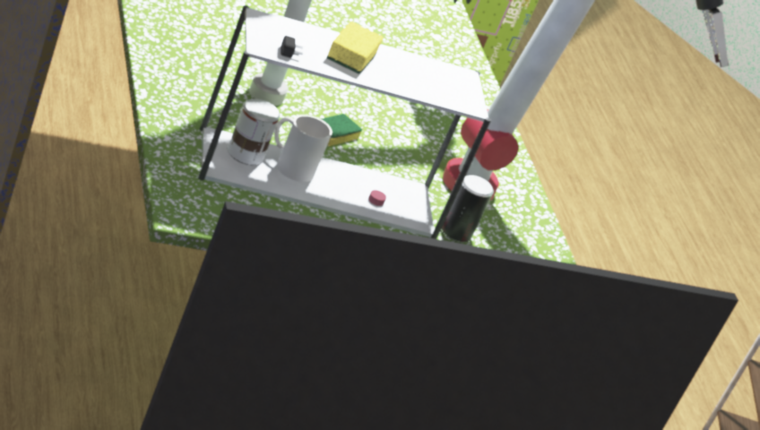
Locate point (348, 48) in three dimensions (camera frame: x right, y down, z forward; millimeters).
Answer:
(-59, -306, 3252)

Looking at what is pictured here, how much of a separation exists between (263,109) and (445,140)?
1.269ft

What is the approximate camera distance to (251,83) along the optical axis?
3648mm

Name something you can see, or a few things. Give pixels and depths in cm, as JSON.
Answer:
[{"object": "charger", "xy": [289, 47], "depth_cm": 320.9}, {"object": "mug", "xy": [302, 147], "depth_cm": 338.8}]

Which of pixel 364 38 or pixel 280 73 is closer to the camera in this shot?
pixel 364 38

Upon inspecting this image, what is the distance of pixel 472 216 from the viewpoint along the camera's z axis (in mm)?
3435

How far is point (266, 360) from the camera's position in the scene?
2.889m

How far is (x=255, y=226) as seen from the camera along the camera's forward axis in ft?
8.920

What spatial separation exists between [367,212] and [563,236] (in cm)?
45.4

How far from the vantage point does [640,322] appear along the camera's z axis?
2.995 m

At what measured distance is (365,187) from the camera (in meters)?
3.498

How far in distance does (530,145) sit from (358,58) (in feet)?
7.060

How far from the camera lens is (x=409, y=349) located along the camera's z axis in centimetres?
293.4

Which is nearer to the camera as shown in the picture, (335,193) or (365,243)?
(365,243)

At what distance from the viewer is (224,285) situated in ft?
9.113

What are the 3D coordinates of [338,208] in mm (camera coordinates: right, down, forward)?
(-80, -13, 3403)

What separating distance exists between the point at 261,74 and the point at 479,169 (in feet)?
1.626

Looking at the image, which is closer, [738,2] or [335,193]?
[335,193]
